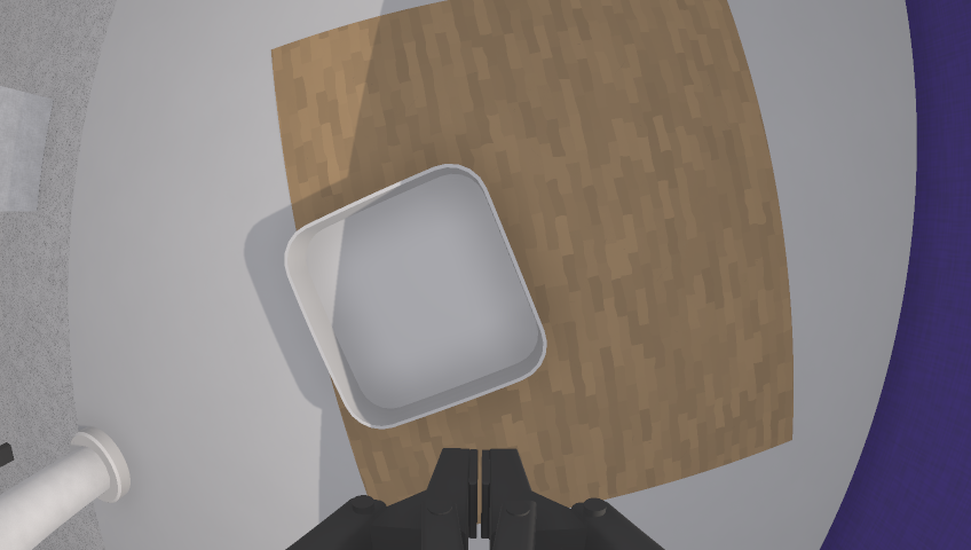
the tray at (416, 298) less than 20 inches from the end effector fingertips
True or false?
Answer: True.
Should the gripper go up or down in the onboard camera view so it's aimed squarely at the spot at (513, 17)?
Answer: up
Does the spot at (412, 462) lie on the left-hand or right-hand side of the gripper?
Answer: left
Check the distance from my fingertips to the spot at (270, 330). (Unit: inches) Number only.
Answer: 11.9
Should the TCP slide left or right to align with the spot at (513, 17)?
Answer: right
